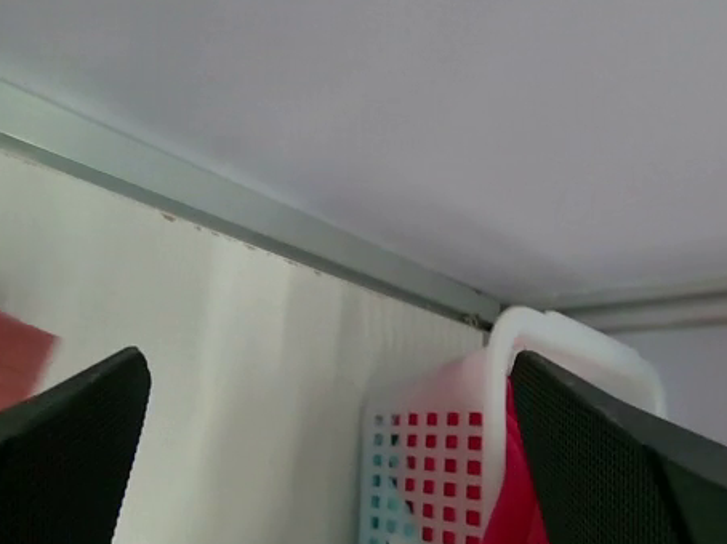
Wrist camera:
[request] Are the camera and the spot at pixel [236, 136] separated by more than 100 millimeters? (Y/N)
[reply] Y
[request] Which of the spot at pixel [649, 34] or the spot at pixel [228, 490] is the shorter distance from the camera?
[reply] the spot at pixel [649, 34]
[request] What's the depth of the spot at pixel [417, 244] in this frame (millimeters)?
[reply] 397 millimeters
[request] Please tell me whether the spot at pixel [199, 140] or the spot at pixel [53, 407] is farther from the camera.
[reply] the spot at pixel [199, 140]
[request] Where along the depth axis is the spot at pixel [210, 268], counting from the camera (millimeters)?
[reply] 292 millimeters
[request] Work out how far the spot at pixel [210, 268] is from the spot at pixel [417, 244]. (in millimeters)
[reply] 150 millimeters
